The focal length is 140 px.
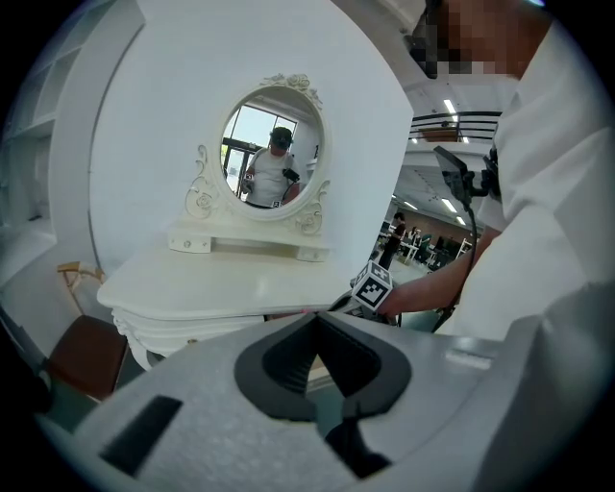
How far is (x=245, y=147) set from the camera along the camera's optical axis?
21.49 inches

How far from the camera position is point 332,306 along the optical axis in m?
0.40

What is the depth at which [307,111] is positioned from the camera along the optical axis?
556 millimetres

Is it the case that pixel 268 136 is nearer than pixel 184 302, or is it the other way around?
pixel 184 302

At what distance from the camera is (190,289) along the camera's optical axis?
33.9 cm

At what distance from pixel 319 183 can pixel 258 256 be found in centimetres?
47.1

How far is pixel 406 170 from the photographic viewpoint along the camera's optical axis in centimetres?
302.1

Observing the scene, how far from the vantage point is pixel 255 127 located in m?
0.52

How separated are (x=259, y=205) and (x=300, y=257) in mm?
322

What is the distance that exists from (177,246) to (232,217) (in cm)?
26.4

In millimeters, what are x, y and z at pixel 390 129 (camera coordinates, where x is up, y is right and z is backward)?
(804, 549, -767)

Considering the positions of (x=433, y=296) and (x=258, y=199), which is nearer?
(x=433, y=296)

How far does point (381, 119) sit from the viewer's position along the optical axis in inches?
27.88

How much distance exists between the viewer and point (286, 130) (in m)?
0.58

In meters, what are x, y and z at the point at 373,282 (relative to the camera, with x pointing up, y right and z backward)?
(-0.079, 0.129, -0.283)

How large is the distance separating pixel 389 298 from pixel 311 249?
469 mm

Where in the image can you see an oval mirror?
(271, 148)

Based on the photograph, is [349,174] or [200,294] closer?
[200,294]
